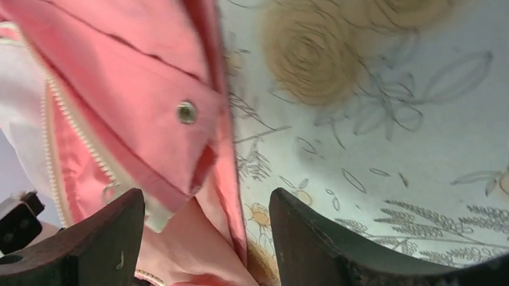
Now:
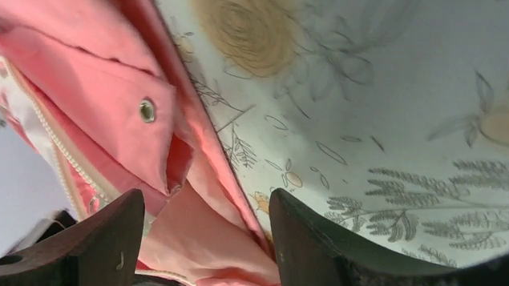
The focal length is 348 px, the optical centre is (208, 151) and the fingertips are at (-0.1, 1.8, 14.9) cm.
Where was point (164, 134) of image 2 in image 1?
[201, 138]
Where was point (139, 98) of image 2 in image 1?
[178, 98]
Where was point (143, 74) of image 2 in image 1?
[188, 77]
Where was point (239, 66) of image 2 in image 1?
[288, 91]
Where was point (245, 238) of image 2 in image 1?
[227, 246]
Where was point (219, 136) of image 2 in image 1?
[236, 147]
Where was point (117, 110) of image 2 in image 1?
[146, 105]
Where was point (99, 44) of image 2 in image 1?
[147, 39]
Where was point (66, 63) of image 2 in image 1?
[88, 46]
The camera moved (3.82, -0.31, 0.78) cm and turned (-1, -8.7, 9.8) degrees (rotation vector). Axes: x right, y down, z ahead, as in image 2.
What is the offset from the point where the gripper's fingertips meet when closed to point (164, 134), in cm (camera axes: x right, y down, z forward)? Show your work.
Same point in image 1: (201, 138)
Lens distortion: small
With the camera's turn undone = (201, 138) rotated by (1, 8.7, -9.8) degrees = (251, 129)
Parallax in x = 251 - 164 = 87 px
Pixels from centre = 251 - 208 = 43 px
Depth = (focal length · move right - pixels from centre · move ahead) / parallax = (348 · 3.82 - 43 · 0.78) / 87 = (1329.36 - 33.54) / 87 = 1295.82 / 87 = 14.9 cm
Right of the camera = (x - centre x) · depth / focal length = (164 - 208) · 14.9 / 348 = -1.9 cm
Down from the camera = (y - centre y) · depth / focal length = (134 - 151) · 14.9 / 348 = -0.7 cm
From the fingertips = (right, down, depth) - fingertips = (-1.9, -0.7, 14.9) - (-0.1, 1.8, 14.9) = (-1.8, -2.5, 0.0) cm
If I closed now, would that point be between the fingertips? no
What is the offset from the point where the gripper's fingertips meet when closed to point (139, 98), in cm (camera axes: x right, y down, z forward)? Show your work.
Same point in image 1: (178, 98)
Lens distortion: small
With the camera's turn undone = (178, 98) rotated by (1, 8.7, -9.8) degrees = (222, 93)
Parallax in x = 222 - 139 = 83 px
Pixels from centre = 222 - 208 = 14 px
Depth = (focal length · move right - pixels from centre · move ahead) / parallax = (348 · 3.82 - 14 · 0.78) / 83 = (1329.36 - 10.92) / 83 = 1318.44 / 83 = 15.9 cm
Right of the camera = (x - centre x) · depth / focal length = (139 - 208) · 15.9 / 348 = -3.2 cm
Down from the camera = (y - centre y) · depth / focal length = (98 - 151) · 15.9 / 348 = -2.4 cm
From the fingertips = (right, down, depth) - fingertips = (-3.2, -2.4, 15.9) - (-0.1, 1.8, 14.9) = (-3.1, -4.2, 1.0) cm
If I closed now, would that point be between the fingertips? no
